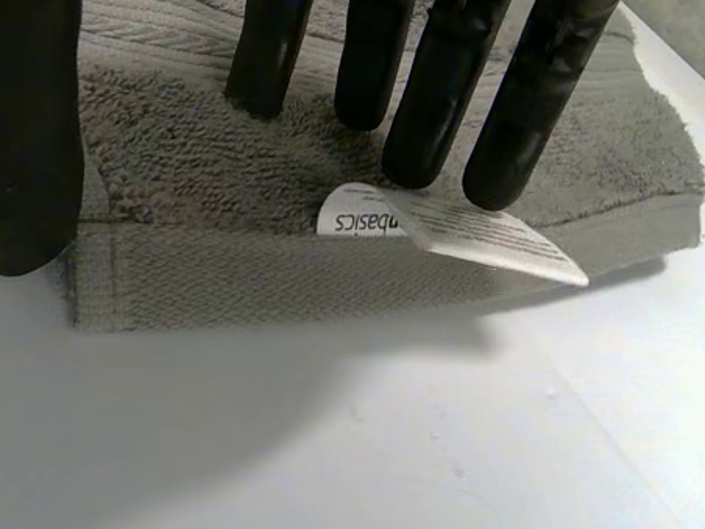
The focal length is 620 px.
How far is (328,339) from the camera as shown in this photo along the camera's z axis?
0.133m

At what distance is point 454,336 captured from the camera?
15.5 centimetres

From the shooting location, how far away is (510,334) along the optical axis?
0.166 m

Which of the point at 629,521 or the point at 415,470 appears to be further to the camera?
the point at 629,521

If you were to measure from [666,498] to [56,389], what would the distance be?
149mm

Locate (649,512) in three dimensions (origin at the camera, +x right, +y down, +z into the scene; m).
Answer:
(0.072, 0.060, 0.158)

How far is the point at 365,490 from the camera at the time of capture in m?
0.120

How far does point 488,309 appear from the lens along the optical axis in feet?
0.545

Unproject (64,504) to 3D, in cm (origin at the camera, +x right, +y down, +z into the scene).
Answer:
(-4.6, 3.8, 9.5)

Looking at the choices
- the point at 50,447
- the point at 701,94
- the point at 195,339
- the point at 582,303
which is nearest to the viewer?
the point at 50,447

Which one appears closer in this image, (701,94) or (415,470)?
(415,470)

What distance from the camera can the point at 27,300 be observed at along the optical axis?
0.353 feet

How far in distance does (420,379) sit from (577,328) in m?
0.069

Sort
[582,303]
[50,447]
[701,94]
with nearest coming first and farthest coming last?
1. [50,447]
2. [582,303]
3. [701,94]

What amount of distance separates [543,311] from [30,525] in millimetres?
140

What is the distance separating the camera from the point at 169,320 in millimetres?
118

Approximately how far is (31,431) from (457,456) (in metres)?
0.084

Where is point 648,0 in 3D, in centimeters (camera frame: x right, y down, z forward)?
(28.5, -25.6, 61.1)

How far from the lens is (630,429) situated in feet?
0.569

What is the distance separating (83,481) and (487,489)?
3.20 inches

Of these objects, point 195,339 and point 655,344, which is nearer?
point 195,339

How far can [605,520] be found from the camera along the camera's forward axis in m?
0.148

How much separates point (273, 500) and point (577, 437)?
0.084m
